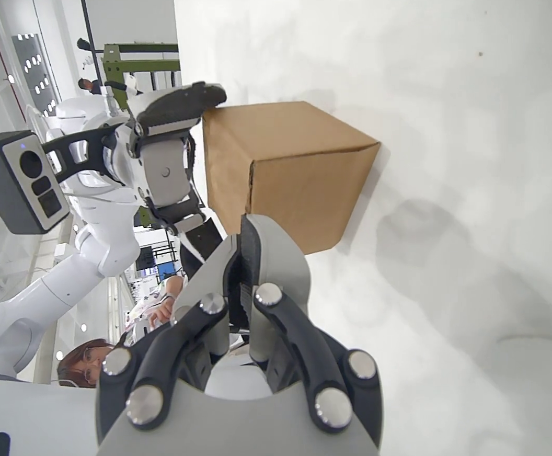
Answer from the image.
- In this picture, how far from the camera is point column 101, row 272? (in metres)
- 0.480 metres.
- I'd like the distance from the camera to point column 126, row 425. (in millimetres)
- 49 millimetres.
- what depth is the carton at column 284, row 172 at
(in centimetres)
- 12.6 centimetres.
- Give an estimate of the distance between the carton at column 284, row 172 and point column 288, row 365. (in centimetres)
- 8.7 centimetres.
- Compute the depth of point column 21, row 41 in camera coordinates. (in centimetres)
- 382.6 centimetres.
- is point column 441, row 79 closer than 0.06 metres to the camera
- Nope.
